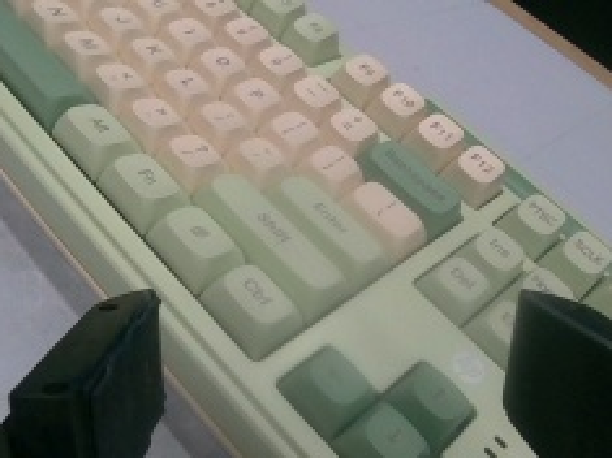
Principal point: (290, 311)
Operator: Suppose the camera sits at the origin with axes x right, y up, z forward. Where, in centimeters, is the Ctrl key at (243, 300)?
Robot: (-1.2, 0.3, 14.2)
Operator: Could you estimate the x, y, z coordinates of the space bar relative to the camera? I'd like them in centimeters, and the axes are x right, y up, z forward.
Robot: (-8.1, 7.6, 17.0)
